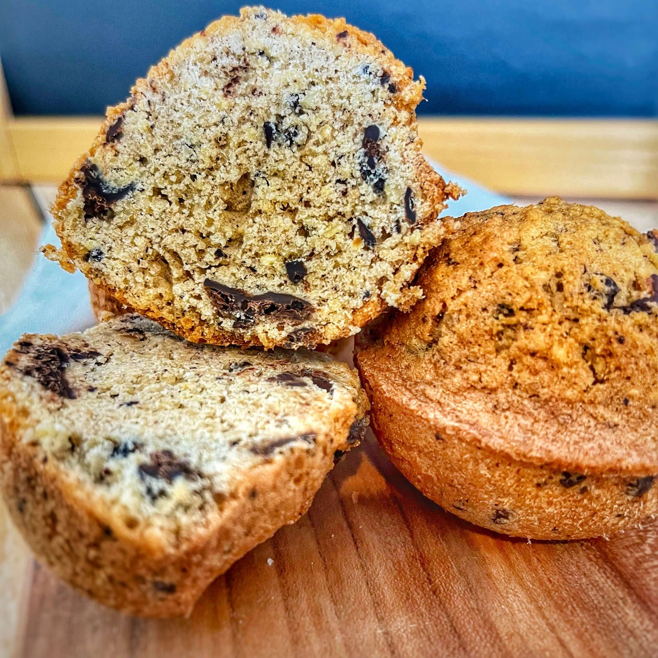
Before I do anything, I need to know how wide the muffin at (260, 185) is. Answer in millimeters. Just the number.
67
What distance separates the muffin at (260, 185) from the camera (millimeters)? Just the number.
141
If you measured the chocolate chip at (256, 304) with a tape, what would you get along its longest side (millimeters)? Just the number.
19
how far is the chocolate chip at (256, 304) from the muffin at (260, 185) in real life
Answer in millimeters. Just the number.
21
